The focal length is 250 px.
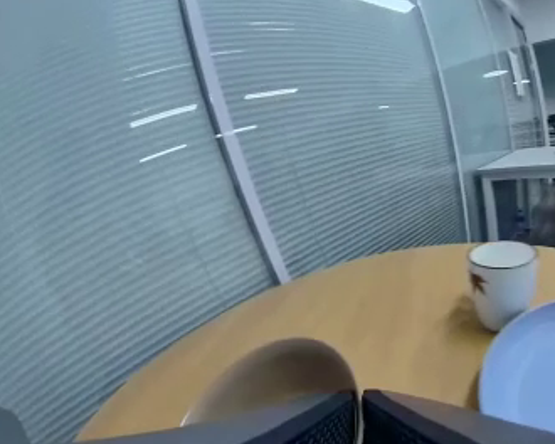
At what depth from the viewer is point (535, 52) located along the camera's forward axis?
7.469ft

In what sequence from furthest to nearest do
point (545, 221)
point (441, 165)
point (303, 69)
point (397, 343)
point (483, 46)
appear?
1. point (545, 221)
2. point (483, 46)
3. point (441, 165)
4. point (303, 69)
5. point (397, 343)

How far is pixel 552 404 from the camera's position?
8.9 cm

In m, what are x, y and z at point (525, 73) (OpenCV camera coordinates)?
(2.542, -1.871, 1.798)

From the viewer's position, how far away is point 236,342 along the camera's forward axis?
444 millimetres

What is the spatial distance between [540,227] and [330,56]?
225.9cm

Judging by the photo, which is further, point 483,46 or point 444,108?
point 483,46

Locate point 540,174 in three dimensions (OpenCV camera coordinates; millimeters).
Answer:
(1273, -315, 831)

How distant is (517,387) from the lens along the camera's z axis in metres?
0.121

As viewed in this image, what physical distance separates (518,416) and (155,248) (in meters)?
0.697

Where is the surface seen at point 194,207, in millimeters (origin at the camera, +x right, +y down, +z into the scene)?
(-203, -37, 647)

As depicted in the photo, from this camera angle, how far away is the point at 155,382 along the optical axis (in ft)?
1.378

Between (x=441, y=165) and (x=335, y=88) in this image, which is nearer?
(x=335, y=88)

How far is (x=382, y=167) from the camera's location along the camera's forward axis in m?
0.882

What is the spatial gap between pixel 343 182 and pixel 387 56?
1.927ft

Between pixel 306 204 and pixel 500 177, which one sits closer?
pixel 306 204

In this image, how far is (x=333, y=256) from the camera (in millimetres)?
801

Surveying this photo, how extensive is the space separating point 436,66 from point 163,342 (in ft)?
5.072

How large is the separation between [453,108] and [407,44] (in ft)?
1.371

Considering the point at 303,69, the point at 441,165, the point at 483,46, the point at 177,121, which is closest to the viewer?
the point at 177,121

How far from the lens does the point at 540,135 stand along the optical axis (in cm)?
200.9

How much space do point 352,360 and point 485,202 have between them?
58.83 inches

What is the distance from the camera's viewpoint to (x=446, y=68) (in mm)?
1055
